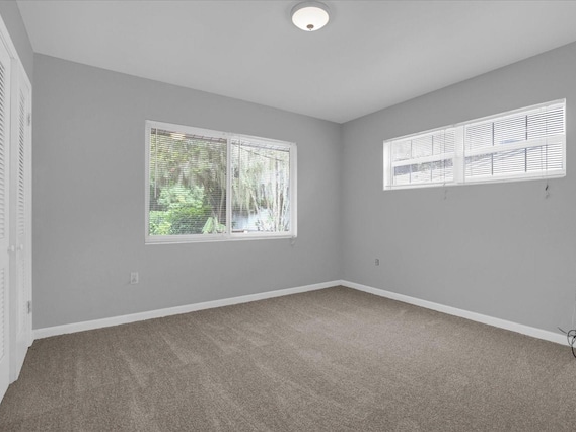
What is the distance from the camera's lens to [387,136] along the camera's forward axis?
4.49m

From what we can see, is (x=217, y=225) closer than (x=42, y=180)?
No

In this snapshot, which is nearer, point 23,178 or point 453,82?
point 23,178

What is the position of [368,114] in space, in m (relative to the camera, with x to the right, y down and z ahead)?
(1.19, -1.50, 4.79)

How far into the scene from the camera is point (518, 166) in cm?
317

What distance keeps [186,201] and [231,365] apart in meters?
2.08

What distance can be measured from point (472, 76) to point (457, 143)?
0.71 m

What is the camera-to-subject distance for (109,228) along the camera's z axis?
342cm

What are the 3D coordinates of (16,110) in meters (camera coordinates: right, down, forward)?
(-1.88, -0.73, 2.33)

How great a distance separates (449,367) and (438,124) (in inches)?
107

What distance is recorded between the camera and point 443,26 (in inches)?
101

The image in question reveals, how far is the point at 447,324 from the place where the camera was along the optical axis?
133 inches

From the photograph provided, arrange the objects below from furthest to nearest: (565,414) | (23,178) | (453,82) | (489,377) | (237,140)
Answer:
(237,140)
(453,82)
(23,178)
(489,377)
(565,414)

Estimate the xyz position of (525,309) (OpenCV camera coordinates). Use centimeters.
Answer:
(230, 91, 309)

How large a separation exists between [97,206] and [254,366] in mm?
2252

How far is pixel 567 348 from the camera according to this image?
2717 mm

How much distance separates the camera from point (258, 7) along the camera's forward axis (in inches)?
93.6

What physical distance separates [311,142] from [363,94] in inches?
45.8

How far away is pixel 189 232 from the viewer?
3948 millimetres

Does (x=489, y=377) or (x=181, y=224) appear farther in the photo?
(x=181, y=224)

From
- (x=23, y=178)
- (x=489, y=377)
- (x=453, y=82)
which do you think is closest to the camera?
(x=489, y=377)

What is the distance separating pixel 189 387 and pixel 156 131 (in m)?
2.74

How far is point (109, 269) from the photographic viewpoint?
135 inches
